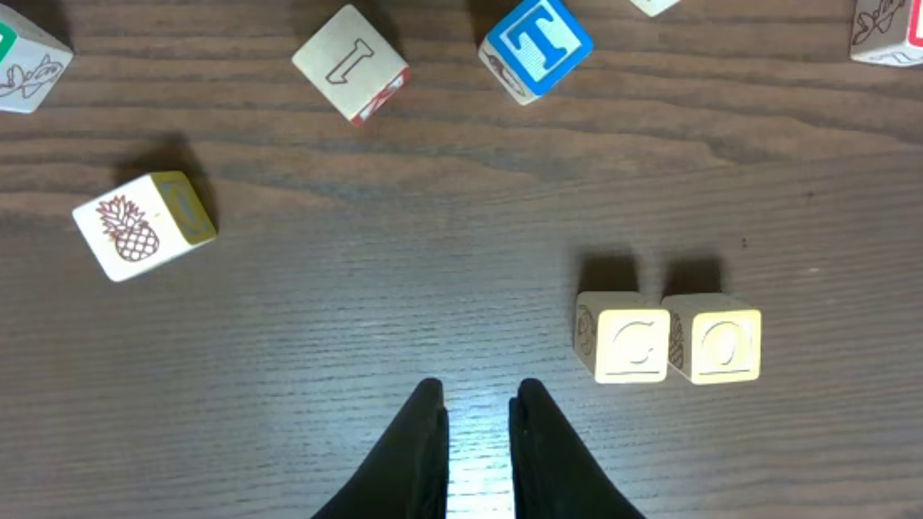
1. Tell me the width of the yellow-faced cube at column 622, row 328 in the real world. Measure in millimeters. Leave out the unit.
38
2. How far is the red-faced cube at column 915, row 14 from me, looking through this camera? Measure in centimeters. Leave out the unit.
21.6
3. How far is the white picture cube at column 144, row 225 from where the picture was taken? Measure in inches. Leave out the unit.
7.5
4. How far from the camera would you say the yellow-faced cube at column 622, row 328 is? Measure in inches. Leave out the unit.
8.5
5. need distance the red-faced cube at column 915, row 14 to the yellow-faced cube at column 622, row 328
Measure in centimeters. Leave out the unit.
17.3
